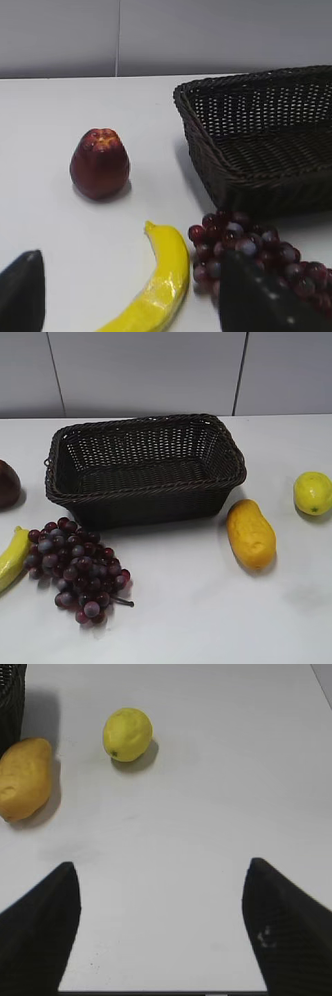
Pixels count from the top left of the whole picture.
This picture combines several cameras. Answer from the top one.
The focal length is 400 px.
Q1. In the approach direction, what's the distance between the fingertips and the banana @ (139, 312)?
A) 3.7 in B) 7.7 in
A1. B

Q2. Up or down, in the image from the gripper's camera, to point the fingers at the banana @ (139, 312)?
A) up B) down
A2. B

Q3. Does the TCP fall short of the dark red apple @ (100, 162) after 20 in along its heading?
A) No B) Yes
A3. A

